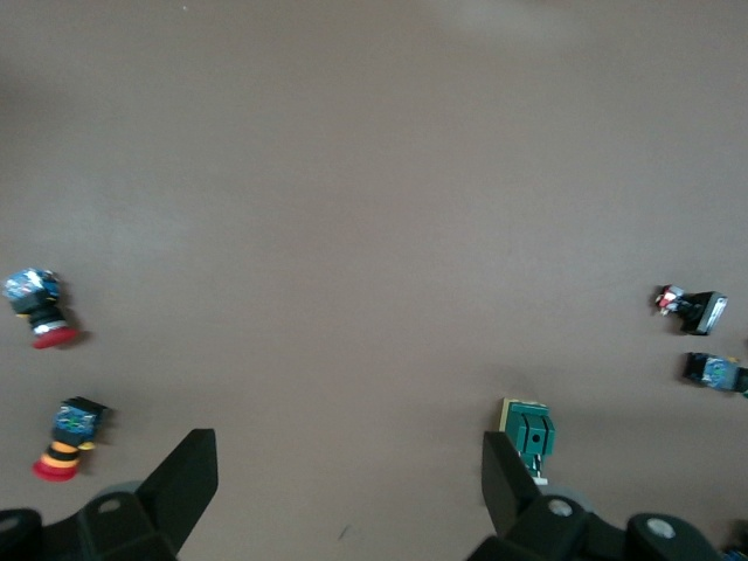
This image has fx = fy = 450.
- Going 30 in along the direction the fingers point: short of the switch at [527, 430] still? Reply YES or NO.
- NO
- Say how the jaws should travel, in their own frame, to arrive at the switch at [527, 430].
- right by 6.6 in, then down by 4.6 in, then forward by 11.8 in
